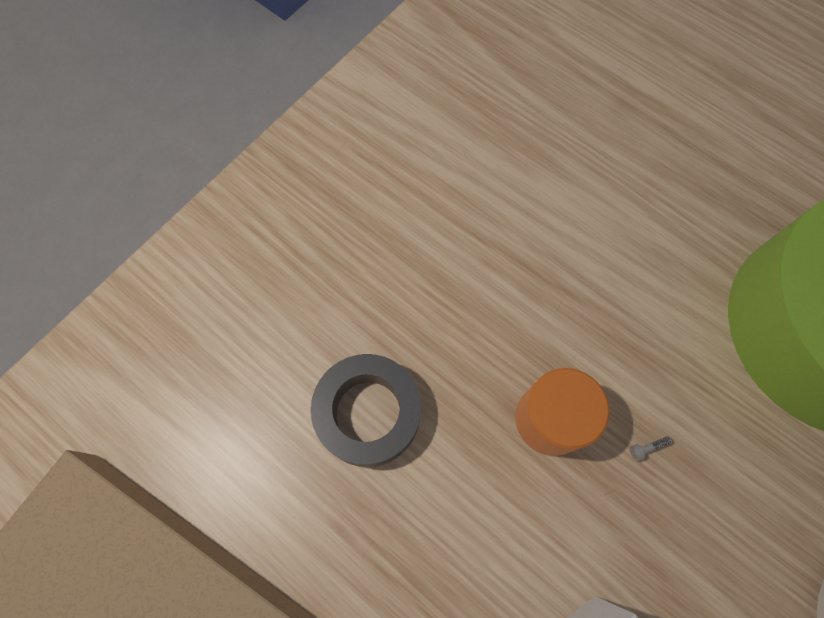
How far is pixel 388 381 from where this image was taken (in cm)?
28.6

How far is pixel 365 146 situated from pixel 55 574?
261 millimetres

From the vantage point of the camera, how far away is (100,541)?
254 millimetres

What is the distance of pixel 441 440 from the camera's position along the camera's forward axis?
29.6 centimetres

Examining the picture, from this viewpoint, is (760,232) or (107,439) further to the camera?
(760,232)

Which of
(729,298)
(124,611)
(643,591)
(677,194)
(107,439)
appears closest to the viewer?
(124,611)

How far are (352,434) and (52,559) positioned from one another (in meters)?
0.137

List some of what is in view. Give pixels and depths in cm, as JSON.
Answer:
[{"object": "bolt", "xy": [648, 447], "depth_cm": 29.0}]

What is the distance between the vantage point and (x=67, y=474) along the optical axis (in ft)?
0.862

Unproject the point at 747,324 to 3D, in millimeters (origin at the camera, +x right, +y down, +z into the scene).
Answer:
(169, 8, 299)

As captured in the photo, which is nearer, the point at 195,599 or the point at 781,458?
the point at 195,599

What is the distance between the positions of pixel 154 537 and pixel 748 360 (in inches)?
11.62

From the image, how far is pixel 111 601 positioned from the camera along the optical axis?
0.247 metres

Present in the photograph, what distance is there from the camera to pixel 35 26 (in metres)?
1.418

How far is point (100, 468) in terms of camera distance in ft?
0.897

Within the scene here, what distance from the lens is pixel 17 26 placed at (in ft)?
4.654

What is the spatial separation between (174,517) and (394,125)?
0.797ft

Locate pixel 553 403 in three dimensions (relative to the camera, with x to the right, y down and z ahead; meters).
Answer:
(0.063, 0.042, 0.266)
